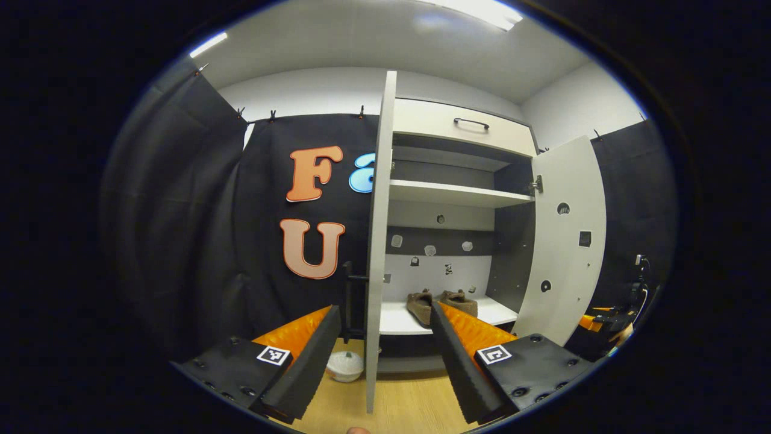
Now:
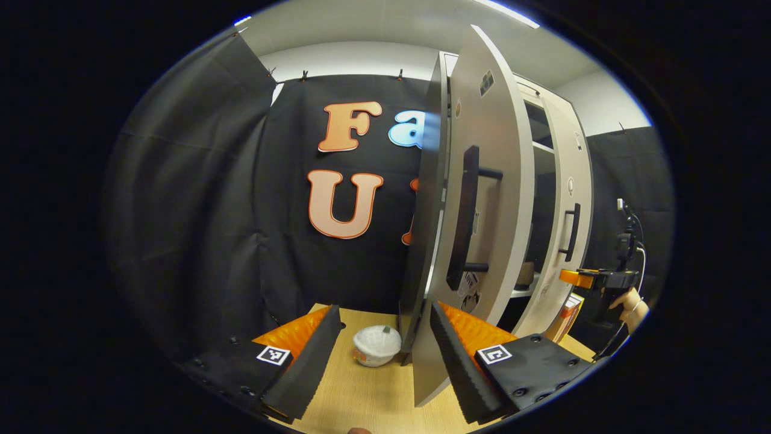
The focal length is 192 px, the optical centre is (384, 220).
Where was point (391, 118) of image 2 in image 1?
[351, 163]
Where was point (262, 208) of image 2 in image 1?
[243, 252]
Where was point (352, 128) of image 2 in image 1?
[316, 177]
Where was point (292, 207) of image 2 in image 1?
[269, 251]
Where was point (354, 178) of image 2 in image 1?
[319, 227]
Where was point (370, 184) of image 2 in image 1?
[334, 232]
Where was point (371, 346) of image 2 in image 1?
[337, 367]
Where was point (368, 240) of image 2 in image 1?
[336, 280]
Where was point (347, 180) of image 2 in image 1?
[314, 229]
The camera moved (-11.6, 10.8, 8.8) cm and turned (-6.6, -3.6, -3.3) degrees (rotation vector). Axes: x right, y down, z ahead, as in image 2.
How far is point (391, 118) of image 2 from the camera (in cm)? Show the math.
Same point in image 1: (351, 163)
Lens distortion: too large to triangulate
Estimated depth ≈ 76.4 cm
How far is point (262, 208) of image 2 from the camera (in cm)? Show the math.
Same point in image 1: (243, 252)
Lens distortion: too large to triangulate
Estimated depth ≈ 70.7 cm
